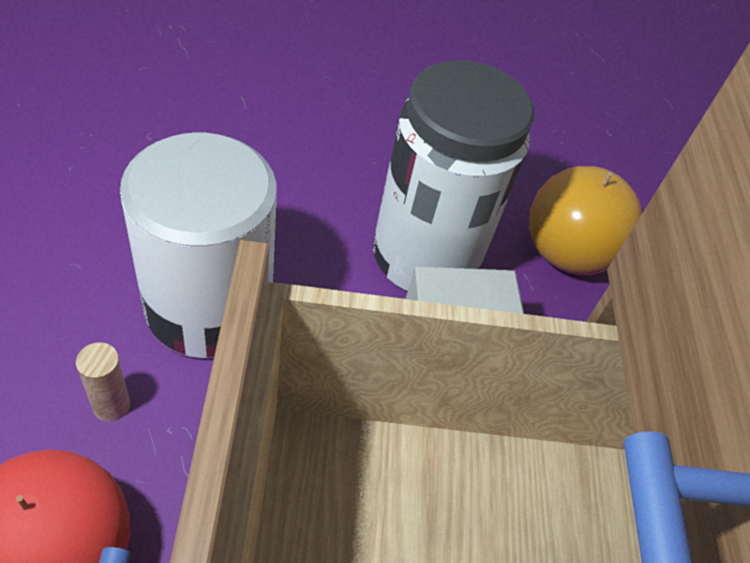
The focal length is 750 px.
Query: Distance from the can @ (194, 231) to point (509, 249) in mm? Just the number.
Result: 241
Query: At what distance from the camera does the can @ (194, 231) appear in mm? Just the number.
Result: 345
Query: What is the distance between the camera and point (487, 59) in mm? Just the number.
Result: 634
Query: Which would the camera see as farther away: the jar @ (451, 168) or point (372, 193)?
Result: point (372, 193)
